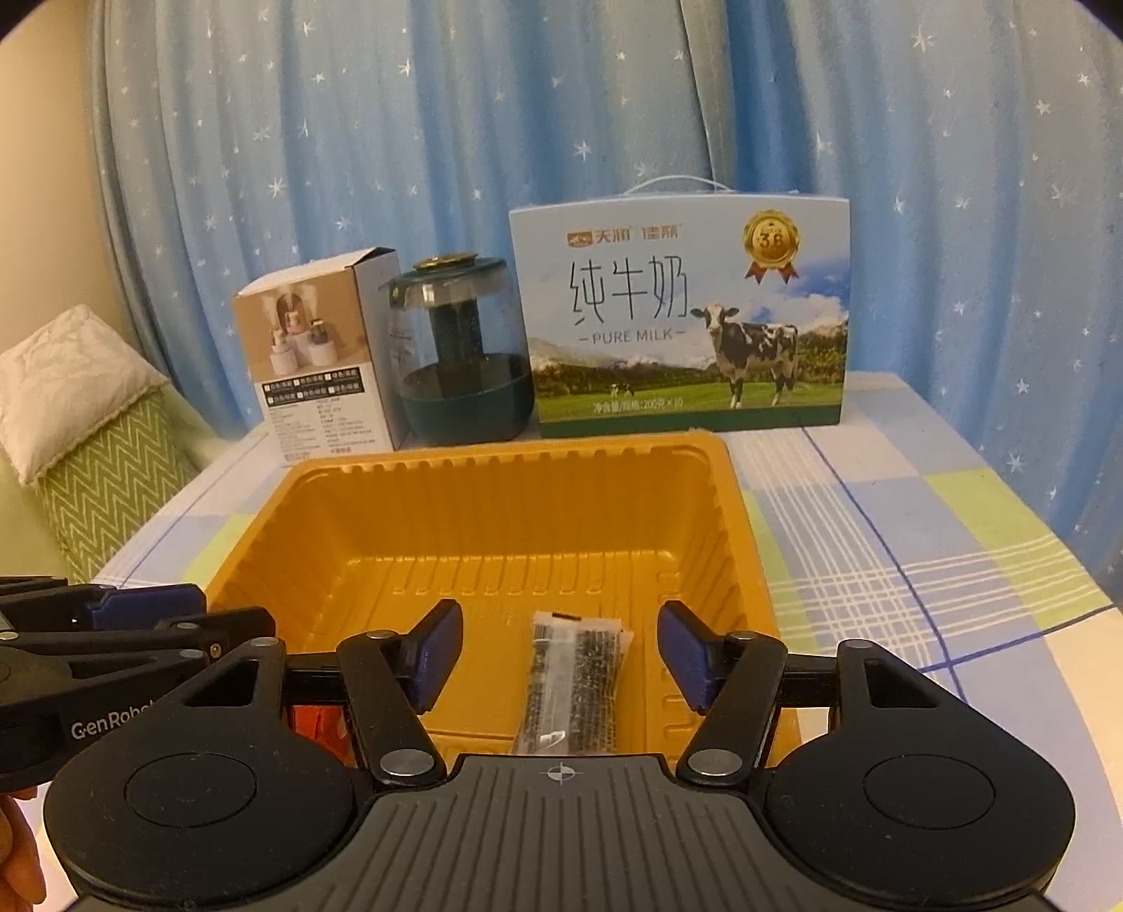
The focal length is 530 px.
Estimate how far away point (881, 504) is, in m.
0.327
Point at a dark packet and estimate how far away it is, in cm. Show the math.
Position in the image: (573, 681)
Edges: (528, 681), (616, 693)
Apparent span = sqrt((616 - 528)^2 + (693 - 681)^2) = 89 px
Real span ≈ 4.0 cm
Distance from the camera = focal length * real span / apparent span = 530 * 4.0 / 89 = 23.8 cm
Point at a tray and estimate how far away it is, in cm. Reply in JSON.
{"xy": [506, 485], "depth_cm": 30.4}
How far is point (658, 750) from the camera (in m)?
0.208
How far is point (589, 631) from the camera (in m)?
0.247
